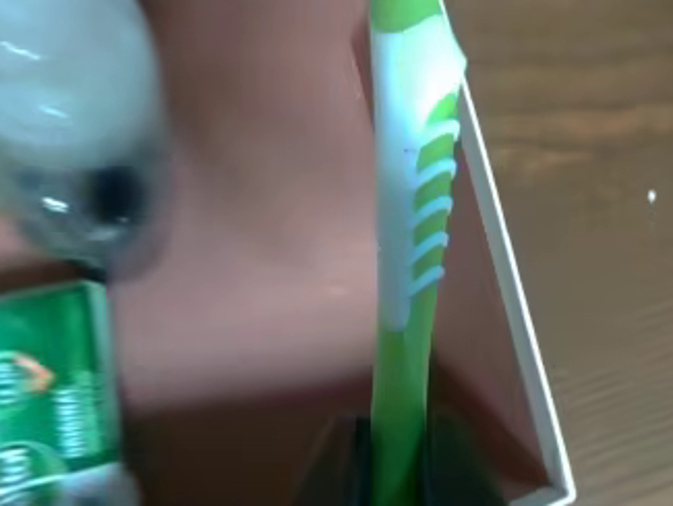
The scene depth at the surface at x=75, y=206 is 173 mm.
The estimated depth of the surface at x=566, y=164 from the camera is 320 mm.
In this image, the depth of the surface at x=179, y=38 is roughly 284 mm.
The distance between the lens and the surface at x=533, y=181 is 315 mm.
From the surface at x=253, y=482 to the surface at x=179, y=38 it is 184 mm.
From the viewpoint of this photo, the surface at x=67, y=98 is 147 mm away.
For the surface at x=481, y=478 versus the surface at x=253, y=482, closer to the camera is the surface at x=481, y=478.
